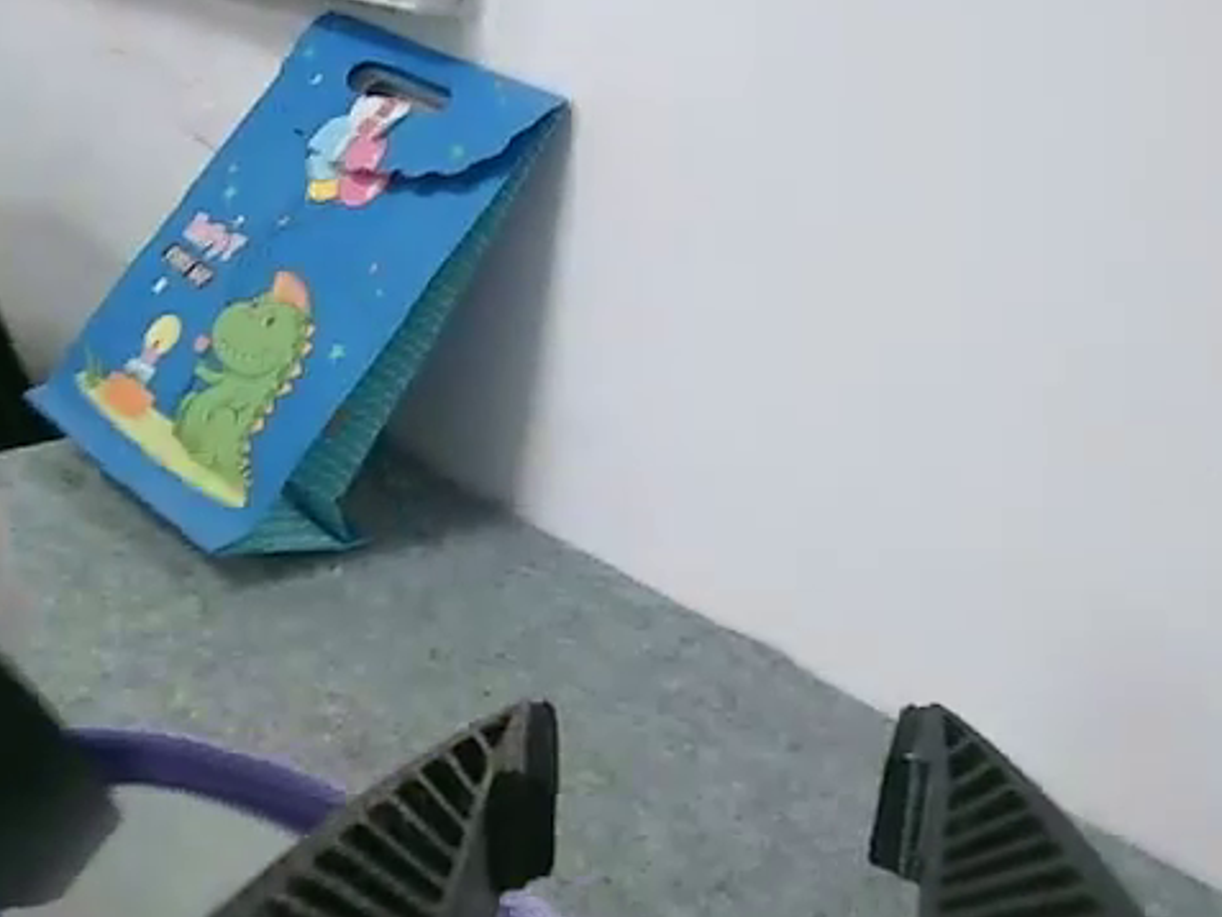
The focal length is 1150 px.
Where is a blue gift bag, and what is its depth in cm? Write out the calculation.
Pixel: (303, 277)
Opposite edges: (158, 514), (490, 71)
Apparent span = √((490 - 158)² + (514 - 71)²) = 554 px
Physical span ≈ 26.6 cm
Distance from the camera = focal length × physical span / apparent span = 1150 × 26.6 / 554 = 55.2 cm
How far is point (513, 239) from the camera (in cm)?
59.2
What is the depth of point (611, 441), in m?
0.587
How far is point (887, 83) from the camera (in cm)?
45.3
